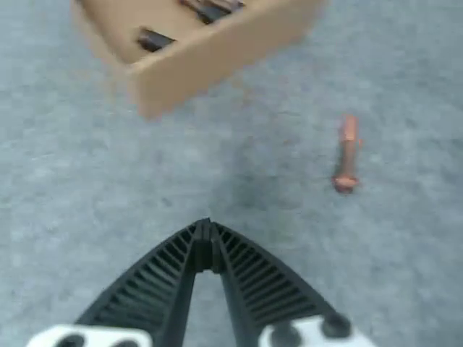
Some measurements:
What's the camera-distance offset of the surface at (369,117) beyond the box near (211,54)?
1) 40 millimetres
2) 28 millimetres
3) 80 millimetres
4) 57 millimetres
1)
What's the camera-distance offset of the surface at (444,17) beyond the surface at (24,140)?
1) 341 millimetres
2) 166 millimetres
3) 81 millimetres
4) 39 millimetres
3)
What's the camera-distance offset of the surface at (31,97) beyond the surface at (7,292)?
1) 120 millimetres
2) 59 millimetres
2)
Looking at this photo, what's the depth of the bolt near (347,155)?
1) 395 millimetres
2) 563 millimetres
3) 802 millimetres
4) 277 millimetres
4)
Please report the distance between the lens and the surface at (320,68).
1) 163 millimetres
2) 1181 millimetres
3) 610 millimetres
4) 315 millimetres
4)
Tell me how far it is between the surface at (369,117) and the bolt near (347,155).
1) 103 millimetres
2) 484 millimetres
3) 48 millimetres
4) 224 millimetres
3)
